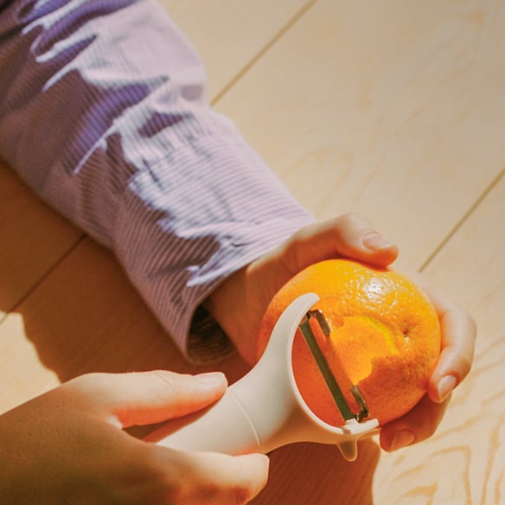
> Is the orange less than 200 mm from the camera? Answer yes or no.
no
> the depth at the white vegetable peeler? Reply in plain English.
452 mm from the camera.
> Depth reading at the shirt cuff? Reply in plain English.
Somewhere near 559 mm.
